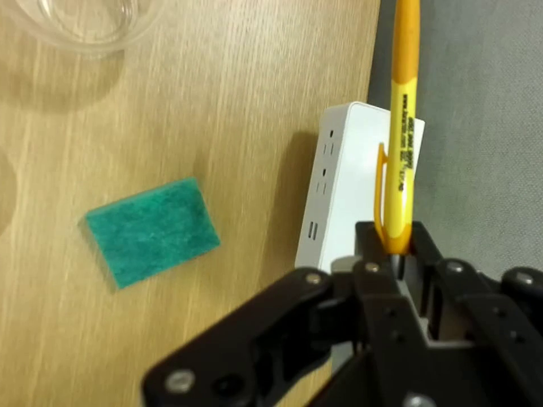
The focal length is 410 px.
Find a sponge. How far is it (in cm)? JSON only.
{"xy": [152, 229], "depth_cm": 31.2}
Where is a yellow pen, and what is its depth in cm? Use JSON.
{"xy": [396, 230], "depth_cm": 14.9}
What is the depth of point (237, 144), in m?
0.352
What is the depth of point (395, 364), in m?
0.079
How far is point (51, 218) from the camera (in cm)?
30.2
